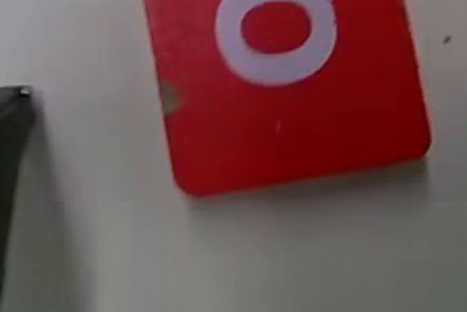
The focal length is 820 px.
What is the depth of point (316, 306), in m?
0.103
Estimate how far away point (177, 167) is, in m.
0.096
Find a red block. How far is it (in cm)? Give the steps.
Position in the image: (283, 44)
Edge pixels: (158, 72), (410, 29)
Size in the image = √((410 - 158)² + (72 - 29)²) = 256 px
Actual size ≈ 3.0 cm
Depth = focal length × actual size / size in the image = 820 × 3.0 / 256 = 9.6 cm
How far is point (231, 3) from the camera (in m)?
0.097
